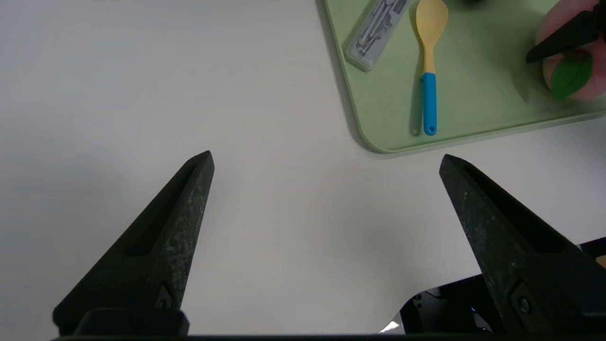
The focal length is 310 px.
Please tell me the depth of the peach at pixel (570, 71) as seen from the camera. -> About 33.9 centimetres
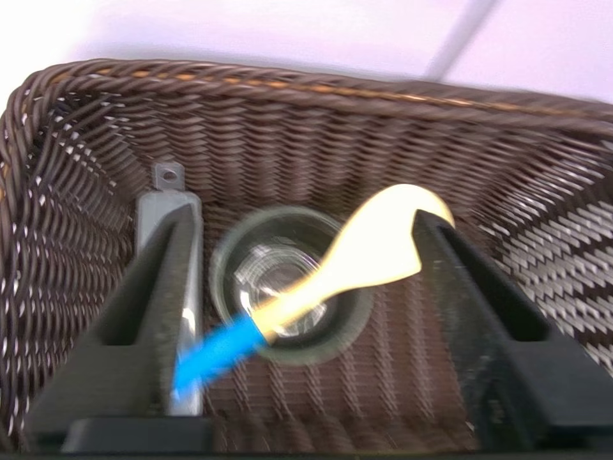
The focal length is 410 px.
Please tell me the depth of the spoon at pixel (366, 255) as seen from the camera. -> About 19.7 centimetres
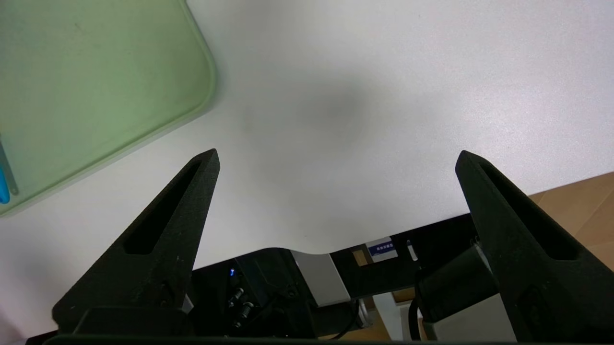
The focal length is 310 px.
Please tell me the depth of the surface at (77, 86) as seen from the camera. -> About 29.5 centimetres
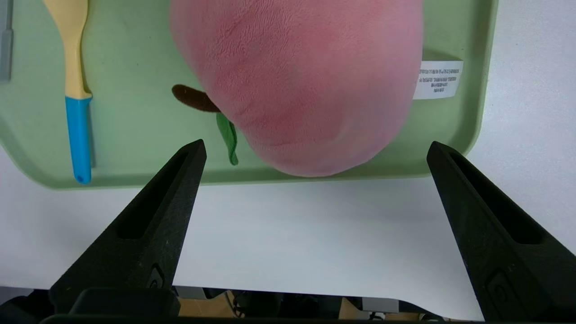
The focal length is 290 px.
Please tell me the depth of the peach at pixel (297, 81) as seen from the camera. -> About 11.4 centimetres
